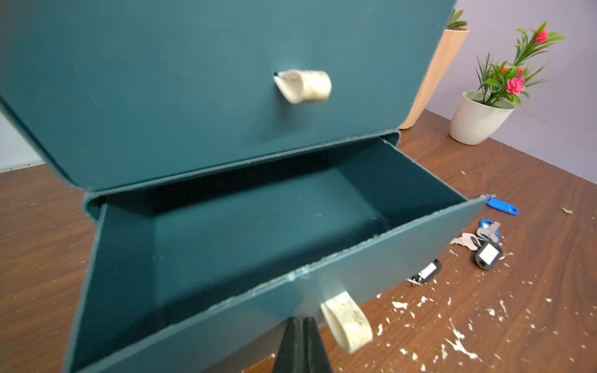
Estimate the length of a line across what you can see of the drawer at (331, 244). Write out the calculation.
Physical span ≈ 18.7 cm
Edge pixels: (80, 298), (475, 214)
Span in the image = √((475 - 80)² + (298 - 214)²) = 404 px
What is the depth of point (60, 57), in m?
0.061
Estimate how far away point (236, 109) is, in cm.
9.0
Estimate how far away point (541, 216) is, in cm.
33.8
